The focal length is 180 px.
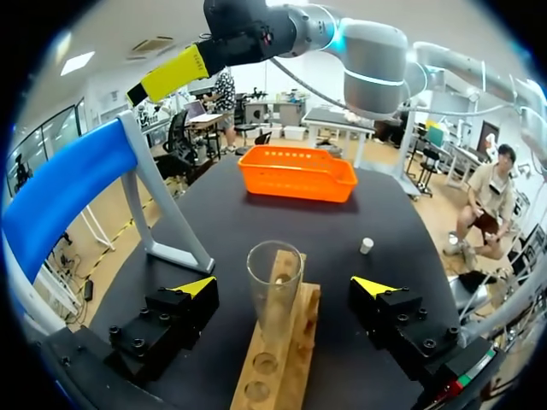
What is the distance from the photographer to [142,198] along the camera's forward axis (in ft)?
6.020

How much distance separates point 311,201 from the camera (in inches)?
17.86

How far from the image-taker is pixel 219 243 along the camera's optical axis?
1.112ft

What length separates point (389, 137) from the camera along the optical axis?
157.04 inches

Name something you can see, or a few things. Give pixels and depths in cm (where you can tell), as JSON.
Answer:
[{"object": "wooden rack", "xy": [275, 363], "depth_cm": 11.8}, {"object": "clear test tube", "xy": [273, 291]}]

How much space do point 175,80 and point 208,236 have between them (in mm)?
320

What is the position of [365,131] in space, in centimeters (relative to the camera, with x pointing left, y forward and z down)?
(-75.8, 141.5, -75.9)

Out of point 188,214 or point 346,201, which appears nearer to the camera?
point 188,214

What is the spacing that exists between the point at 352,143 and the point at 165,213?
4.067 metres

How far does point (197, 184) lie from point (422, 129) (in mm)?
4036

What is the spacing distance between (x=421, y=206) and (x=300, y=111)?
2975 mm

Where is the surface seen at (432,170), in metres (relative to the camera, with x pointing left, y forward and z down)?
(-2.048, 1.808, -0.597)

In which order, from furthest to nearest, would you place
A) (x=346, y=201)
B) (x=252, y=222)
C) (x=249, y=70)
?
(x=249, y=70)
(x=346, y=201)
(x=252, y=222)

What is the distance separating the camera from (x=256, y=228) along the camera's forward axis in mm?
373

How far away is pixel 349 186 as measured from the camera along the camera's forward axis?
1.344 feet

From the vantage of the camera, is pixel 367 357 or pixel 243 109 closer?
pixel 367 357

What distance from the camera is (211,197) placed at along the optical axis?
1.507ft

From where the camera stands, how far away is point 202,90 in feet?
14.547
